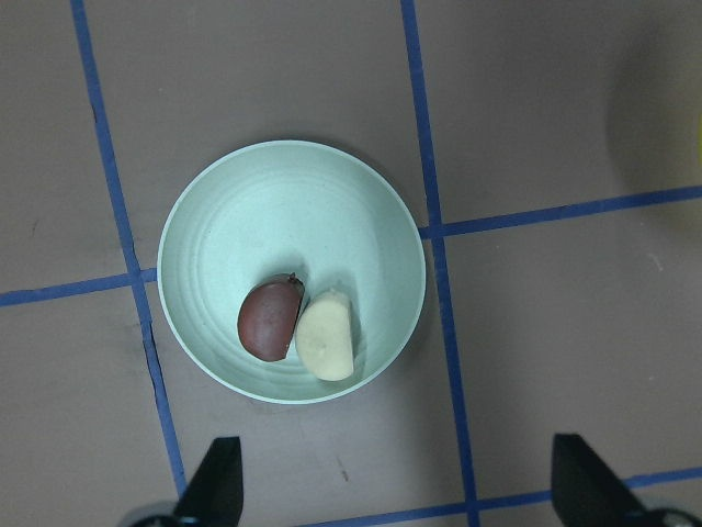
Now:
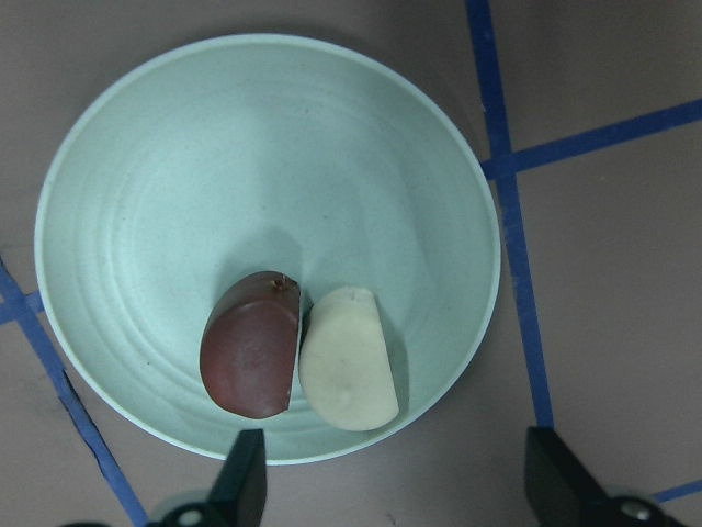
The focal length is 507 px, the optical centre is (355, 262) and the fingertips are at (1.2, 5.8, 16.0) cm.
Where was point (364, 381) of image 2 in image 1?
[334, 344]
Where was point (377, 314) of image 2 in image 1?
[348, 307]
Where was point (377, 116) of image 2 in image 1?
[362, 192]
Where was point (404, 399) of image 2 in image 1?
[360, 370]
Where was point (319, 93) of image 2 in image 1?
[331, 176]
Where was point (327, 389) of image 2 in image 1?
[311, 346]
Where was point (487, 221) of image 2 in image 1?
[419, 258]
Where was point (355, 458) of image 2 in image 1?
[321, 408]
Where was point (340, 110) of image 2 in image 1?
[342, 186]
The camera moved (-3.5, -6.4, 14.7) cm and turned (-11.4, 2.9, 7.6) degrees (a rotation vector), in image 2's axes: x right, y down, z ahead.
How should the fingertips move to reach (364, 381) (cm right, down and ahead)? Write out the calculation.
In image 1: (334, 344)
Lens distortion: small
With the camera's turn undone = (334, 344) rotated by (11.4, -2.9, -7.6) degrees = (313, 247)
Parallax in y = 247 - 381 = -134 px
Pixels from centre = 247 - 262 = -15 px
Depth = (focal length · move down - pixels from centre · move ahead) / parallax = (507 · (-6.4) - (-15) · 14.7) / (-134) = (-3244.8 - (-220.5)) / (-134) = -3024.3 / (-134) = 22.6 cm
Right of the camera = (x - centre x) · depth / focal length = (364 - 355) · 22.6 / 507 = 0.4 cm
Down from the camera = (y - centre y) · depth / focal length = (381 - 262) · 22.6 / 507 = 5.3 cm
From the fingertips = (right, down, depth) - fingertips = (0.4, 5.3, 22.6) - (1.2, 5.8, 16.0) = (-0.8, -0.5, 6.6) cm
If I closed now, would that point be between the fingertips? no
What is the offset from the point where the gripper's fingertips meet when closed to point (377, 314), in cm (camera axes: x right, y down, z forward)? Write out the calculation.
In image 1: (348, 307)
Lens distortion: small
With the camera's turn undone = (348, 307) rotated by (11.4, -2.9, -7.6) degrees = (322, 208)
Parallax in y = 208 - 314 = -106 px
Pixels from centre = 208 - 262 = -54 px
Depth = (focal length · move down - pixels from centre · move ahead) / parallax = (507 · (-6.4) - (-54) · 14.7) / (-106) = (-3244.8 - (-793.8)) / (-106) = -2451 / (-106) = 23.1 cm
Right of the camera = (x - centre x) · depth / focal length = (377 - 355) · 23.1 / 507 = 1.0 cm
Down from the camera = (y - centre y) · depth / focal length = (314 - 262) · 23.1 / 507 = 2.4 cm
From the fingertips = (right, down, depth) - fingertips = (1.0, 2.4, 23.1) - (1.2, 5.8, 16.0) = (-0.2, -3.4, 7.1) cm
If I closed now, would that point be between the fingertips? no
